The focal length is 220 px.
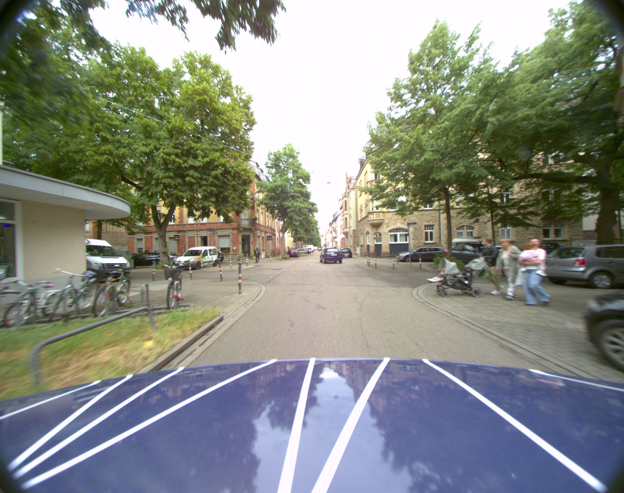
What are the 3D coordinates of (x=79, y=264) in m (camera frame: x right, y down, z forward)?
(-8.41, 0.56, 7.87)

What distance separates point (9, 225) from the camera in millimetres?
6277

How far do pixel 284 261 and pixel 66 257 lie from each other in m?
19.7

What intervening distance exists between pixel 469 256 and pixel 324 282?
10252 millimetres

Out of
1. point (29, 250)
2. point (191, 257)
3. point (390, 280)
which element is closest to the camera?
point (29, 250)

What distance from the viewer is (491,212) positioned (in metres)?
14.7

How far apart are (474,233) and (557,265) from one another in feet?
59.7

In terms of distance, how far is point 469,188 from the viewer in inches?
489

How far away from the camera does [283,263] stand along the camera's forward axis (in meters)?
23.1

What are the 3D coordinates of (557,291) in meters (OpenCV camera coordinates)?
(8.45, 1.47, 7.59)

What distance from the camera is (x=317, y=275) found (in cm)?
1212

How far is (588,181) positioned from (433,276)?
1062cm

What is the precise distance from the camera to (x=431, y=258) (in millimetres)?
20777

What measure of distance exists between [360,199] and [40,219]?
1199 inches

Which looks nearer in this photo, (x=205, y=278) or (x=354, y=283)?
(x=354, y=283)

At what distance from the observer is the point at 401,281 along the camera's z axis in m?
10.3

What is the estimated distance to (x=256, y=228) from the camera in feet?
99.1

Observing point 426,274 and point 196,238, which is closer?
point 426,274

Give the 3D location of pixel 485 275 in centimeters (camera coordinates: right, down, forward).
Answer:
(481, 76, 611)

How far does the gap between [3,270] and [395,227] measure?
1034 inches

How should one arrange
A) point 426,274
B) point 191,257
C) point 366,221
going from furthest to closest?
point 366,221 > point 191,257 > point 426,274

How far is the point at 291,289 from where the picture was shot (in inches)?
325

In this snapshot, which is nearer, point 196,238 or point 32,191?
point 32,191
